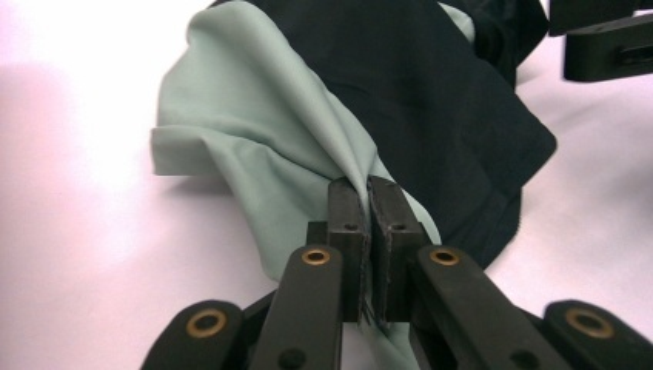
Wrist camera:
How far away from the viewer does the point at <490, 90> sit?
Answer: approx. 0.172 m
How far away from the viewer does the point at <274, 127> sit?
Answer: approx. 0.124 m
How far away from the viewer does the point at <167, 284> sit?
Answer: approx. 0.146 m
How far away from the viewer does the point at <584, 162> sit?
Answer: approx. 0.222 m
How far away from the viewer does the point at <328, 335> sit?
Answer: approx. 0.052 m
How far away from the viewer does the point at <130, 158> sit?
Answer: approx. 0.180 m
